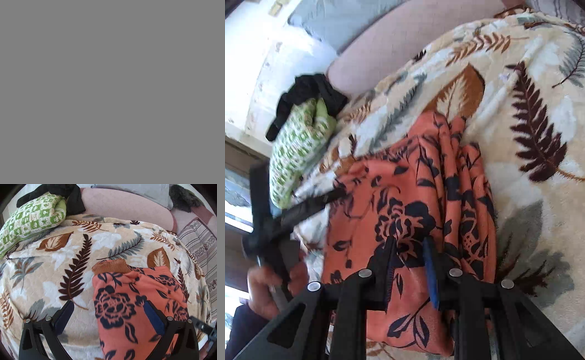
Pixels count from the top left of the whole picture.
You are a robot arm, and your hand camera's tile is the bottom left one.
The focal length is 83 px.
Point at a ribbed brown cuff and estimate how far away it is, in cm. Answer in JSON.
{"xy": [111, 266], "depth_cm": 15.0}
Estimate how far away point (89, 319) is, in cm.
14.8
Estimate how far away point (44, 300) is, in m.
0.145
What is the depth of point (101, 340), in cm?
10.3
